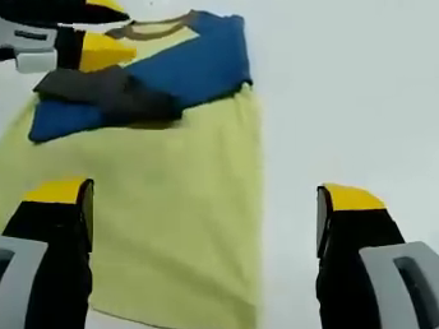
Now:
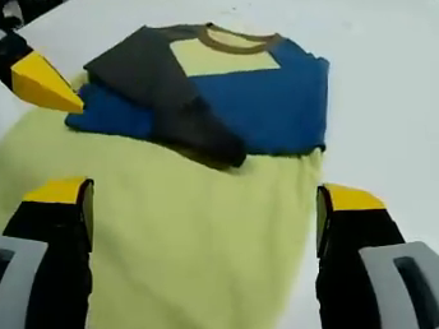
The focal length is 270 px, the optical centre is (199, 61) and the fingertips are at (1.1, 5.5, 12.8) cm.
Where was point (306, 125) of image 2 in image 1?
[231, 69]
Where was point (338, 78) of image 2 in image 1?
[254, 27]
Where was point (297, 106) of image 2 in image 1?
[220, 57]
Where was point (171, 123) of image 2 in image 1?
[116, 107]
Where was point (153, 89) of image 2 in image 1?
[96, 86]
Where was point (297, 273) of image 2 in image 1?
[263, 193]
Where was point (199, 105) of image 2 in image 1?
[136, 85]
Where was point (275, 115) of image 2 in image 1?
[202, 71]
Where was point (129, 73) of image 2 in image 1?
[73, 81]
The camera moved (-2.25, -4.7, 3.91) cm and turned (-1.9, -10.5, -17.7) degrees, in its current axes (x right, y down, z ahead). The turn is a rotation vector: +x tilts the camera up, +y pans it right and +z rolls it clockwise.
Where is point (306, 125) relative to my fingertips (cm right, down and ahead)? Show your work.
Match in image 1: (231, 69)
Lens distortion: too large to triangulate
Depth ≈ 26.0 cm
Right of the camera ≈ 11.1 cm
Down from the camera ≈ 6.7 cm
Offset = (right, down, depth) - fingertips = (11.1, 6.7, 26.0) - (1.1, 5.5, 12.8) = (10.0, 1.2, 13.2) cm
Would the fingertips close on that exact spot? no
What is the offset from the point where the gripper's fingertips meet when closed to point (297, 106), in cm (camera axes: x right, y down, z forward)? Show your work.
Match in image 1: (220, 57)
Lens distortion: small
Without the rotation = (220, 57) rotated by (1.9, 10.5, 17.7) degrees = (272, 62)
Disparity in y = 62 - 106 = -44 px
Pixels from centre = 62 - 61 = 1 px
Depth = (focal length * move down - pixels from centre * move ahead) / disparity = (270 * (-4.7) - 1 * 3.91) / (-44) = (-1269 - 3.91) / (-44) = -1272.91 / (-44) = 28.9 cm
Right of the camera ≈ 11.1 cm
Down from the camera ≈ 5.1 cm
Offset = (right, down, depth) - fingertips = (11.1, 5.1, 28.9) - (1.1, 5.5, 12.8) = (10.0, -0.4, 16.1) cm
Would the fingertips close on that exact spot? no
